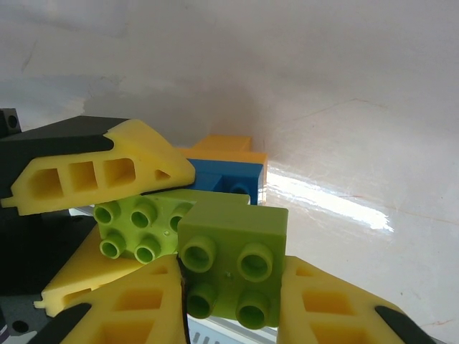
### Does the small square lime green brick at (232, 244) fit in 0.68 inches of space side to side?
No.

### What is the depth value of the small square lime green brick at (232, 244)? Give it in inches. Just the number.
3.1

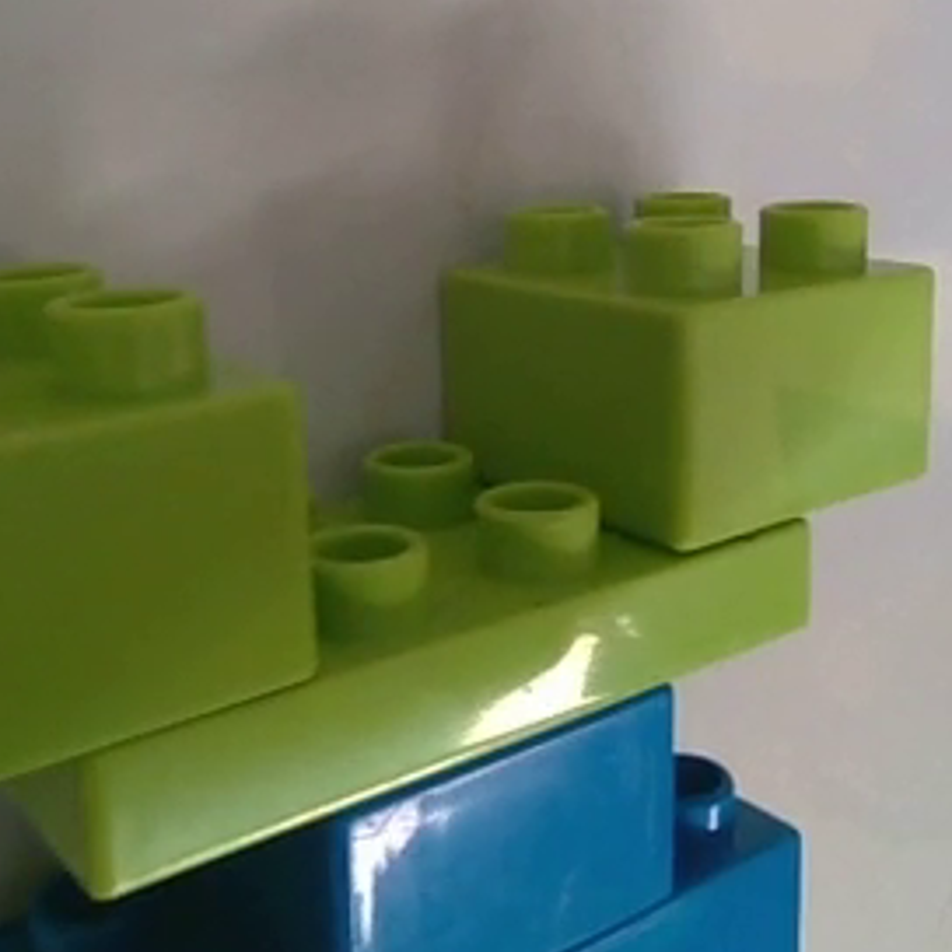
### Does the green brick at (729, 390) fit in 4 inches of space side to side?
Yes.

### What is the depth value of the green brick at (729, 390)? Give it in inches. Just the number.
4.1

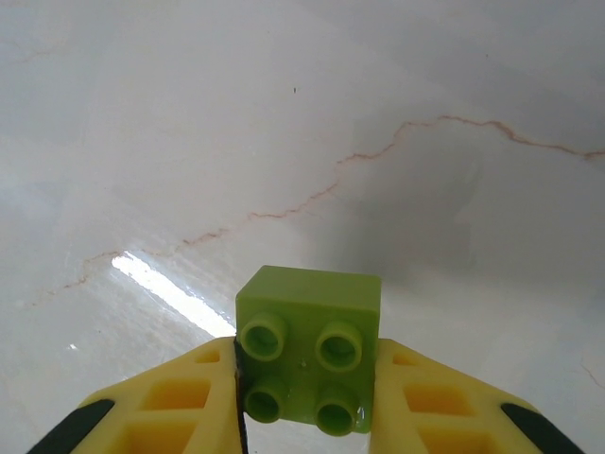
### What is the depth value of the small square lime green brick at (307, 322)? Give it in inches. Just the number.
3.1

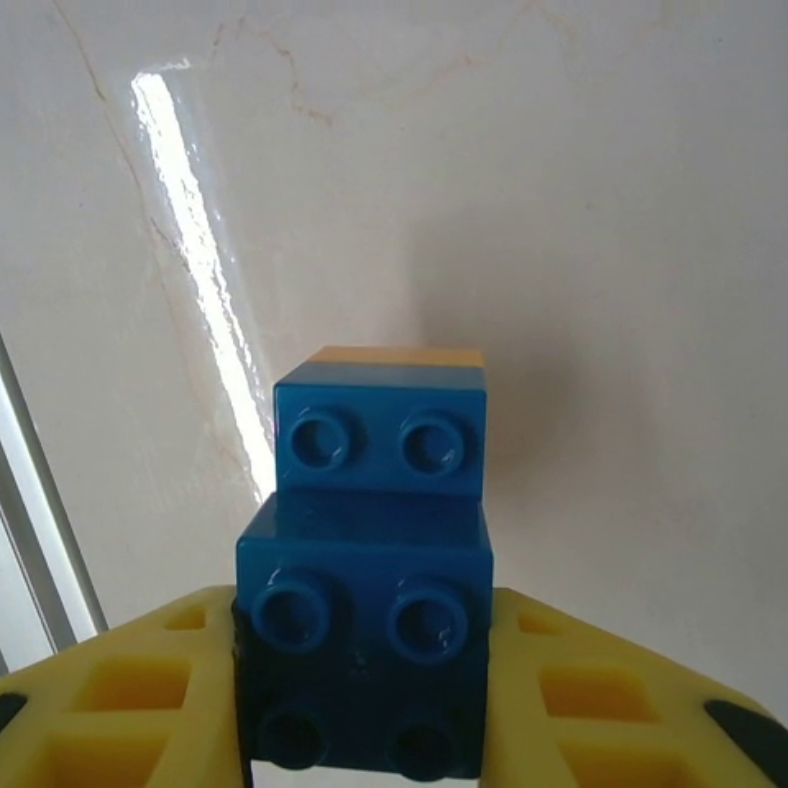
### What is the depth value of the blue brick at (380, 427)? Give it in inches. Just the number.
3.5

